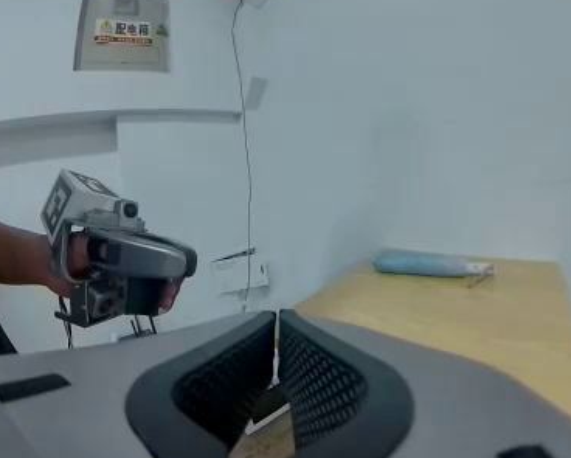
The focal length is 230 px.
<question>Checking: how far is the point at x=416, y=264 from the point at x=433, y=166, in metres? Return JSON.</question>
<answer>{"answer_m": 0.335}</answer>
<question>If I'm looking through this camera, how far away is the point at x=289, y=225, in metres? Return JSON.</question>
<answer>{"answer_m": 1.263}</answer>
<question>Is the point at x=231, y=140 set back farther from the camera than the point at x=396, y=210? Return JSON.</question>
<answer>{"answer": true}</answer>
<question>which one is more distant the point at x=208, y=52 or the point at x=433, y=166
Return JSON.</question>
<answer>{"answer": "point at x=208, y=52"}</answer>
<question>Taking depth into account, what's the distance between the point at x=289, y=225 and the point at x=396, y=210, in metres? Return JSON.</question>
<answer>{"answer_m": 0.590}</answer>
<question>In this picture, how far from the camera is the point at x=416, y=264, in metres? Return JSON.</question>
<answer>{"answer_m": 0.618}</answer>
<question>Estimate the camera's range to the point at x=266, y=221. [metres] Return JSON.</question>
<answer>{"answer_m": 1.403}</answer>
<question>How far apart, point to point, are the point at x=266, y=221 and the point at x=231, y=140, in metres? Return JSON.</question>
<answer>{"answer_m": 0.511}</answer>
